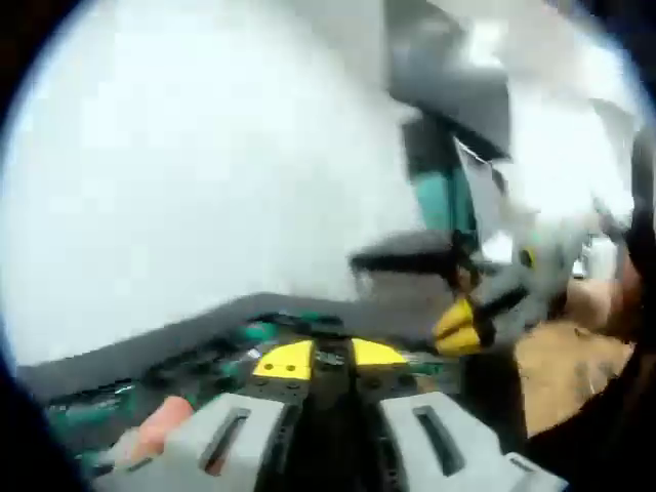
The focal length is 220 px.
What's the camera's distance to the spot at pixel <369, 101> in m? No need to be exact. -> About 1.6 m
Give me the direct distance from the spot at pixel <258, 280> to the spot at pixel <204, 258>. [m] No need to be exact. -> About 0.2 m
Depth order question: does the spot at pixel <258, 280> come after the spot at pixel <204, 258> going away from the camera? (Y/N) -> Y
